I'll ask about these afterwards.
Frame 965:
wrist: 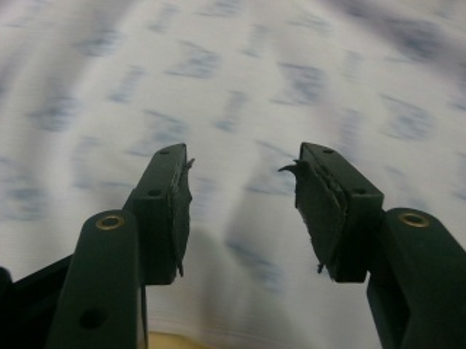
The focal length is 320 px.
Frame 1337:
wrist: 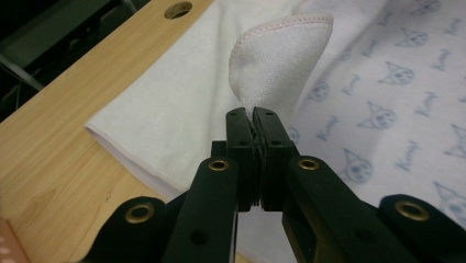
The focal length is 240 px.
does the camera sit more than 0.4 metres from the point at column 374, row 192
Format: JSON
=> {"estimate": false}
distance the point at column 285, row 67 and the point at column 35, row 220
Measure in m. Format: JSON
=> {"estimate_m": 0.270}
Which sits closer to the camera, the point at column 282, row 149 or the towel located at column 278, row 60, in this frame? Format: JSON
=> {"estimate": "point at column 282, row 149"}
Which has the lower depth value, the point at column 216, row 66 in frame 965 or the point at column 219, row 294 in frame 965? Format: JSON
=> {"estimate": "point at column 219, row 294 in frame 965"}
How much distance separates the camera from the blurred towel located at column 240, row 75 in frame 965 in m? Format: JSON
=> {"estimate_m": 0.216}
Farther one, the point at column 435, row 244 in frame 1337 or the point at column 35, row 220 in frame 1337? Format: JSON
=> {"estimate": "point at column 35, row 220 in frame 1337"}
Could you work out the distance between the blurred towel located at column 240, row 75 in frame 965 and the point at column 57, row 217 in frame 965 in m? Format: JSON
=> {"estimate_m": 0.144}
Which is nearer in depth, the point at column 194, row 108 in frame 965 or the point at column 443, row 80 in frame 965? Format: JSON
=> {"estimate": "point at column 194, row 108 in frame 965"}
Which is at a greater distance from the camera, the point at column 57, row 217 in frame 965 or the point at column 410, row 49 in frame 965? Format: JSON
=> {"estimate": "point at column 410, row 49 in frame 965"}
